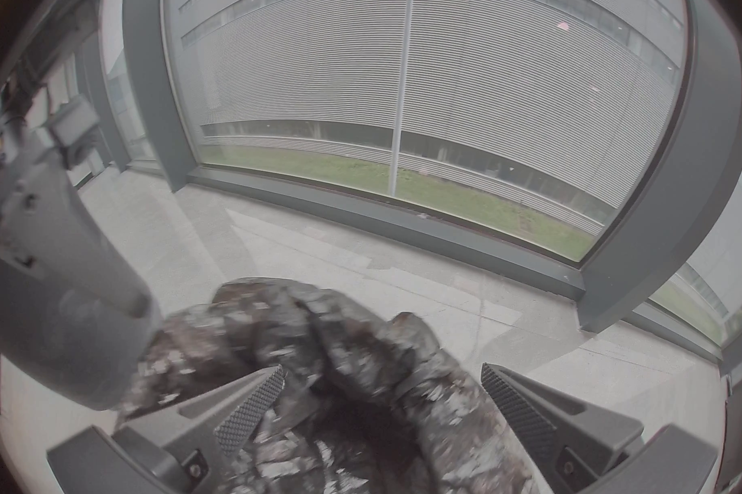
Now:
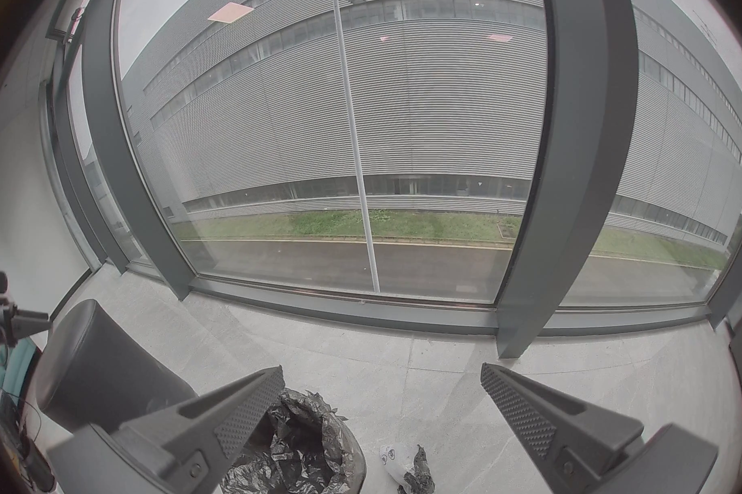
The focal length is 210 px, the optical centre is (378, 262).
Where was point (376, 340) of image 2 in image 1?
[435, 269]
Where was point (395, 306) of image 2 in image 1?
[467, 232]
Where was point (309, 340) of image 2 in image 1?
[337, 252]
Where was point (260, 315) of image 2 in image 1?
[269, 213]
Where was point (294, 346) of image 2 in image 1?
[312, 256]
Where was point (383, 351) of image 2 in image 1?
[446, 287]
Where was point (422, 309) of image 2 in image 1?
[501, 244]
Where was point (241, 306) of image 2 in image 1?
[245, 200]
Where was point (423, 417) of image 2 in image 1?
hidden
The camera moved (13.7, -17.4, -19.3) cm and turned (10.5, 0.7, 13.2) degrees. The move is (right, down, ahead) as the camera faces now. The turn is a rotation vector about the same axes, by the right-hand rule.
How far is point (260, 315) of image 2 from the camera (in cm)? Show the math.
Same point in image 1: (269, 213)
Lens distortion: too large to triangulate
Depth ≈ 75.1 cm
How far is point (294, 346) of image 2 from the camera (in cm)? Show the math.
Same point in image 1: (312, 256)
Lens distortion: too large to triangulate
Depth ≈ 64.0 cm
